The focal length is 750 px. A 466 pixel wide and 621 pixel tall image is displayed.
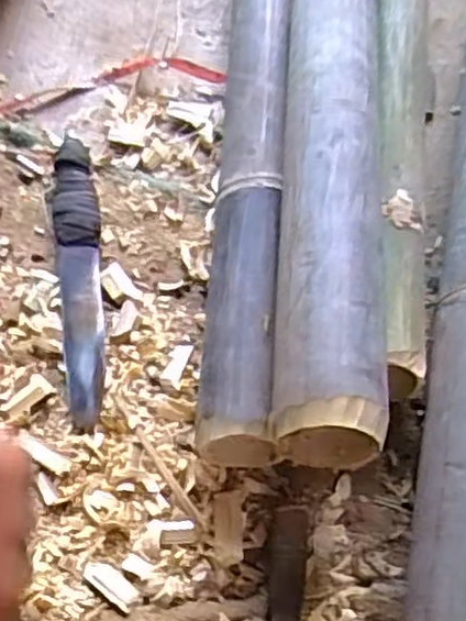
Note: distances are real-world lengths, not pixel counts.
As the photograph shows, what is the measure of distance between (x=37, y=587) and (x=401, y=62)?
0.51 metres

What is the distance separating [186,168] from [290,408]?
0.32 metres

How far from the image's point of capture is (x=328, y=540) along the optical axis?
510 millimetres

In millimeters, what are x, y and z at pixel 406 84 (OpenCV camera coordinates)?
(138, -176, 661)

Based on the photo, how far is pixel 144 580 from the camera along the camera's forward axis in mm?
480

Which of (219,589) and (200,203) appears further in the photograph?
(200,203)

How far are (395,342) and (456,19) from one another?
0.42m

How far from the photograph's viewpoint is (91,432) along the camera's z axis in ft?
1.77

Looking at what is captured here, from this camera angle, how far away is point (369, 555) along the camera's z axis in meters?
0.51

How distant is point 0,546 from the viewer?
0.700 ft

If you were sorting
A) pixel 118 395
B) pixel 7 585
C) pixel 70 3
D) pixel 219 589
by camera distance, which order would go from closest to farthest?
1. pixel 7 585
2. pixel 219 589
3. pixel 118 395
4. pixel 70 3

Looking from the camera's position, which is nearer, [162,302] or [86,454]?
[86,454]

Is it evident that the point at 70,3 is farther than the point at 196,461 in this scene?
Yes

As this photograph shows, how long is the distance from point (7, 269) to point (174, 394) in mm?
174

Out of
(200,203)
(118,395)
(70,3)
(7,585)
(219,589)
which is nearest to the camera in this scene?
(7,585)

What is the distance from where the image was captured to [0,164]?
2.175 feet

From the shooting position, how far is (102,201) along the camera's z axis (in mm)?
657

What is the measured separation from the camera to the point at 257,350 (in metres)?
0.51

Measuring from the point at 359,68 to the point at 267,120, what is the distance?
0.08 m

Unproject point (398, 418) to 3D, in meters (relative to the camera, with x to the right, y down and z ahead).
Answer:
(0.124, 0.083, 0.563)

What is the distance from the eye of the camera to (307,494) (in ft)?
1.72

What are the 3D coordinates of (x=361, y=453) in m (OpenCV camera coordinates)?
(0.077, 0.087, 0.447)

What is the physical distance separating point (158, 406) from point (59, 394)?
0.07m
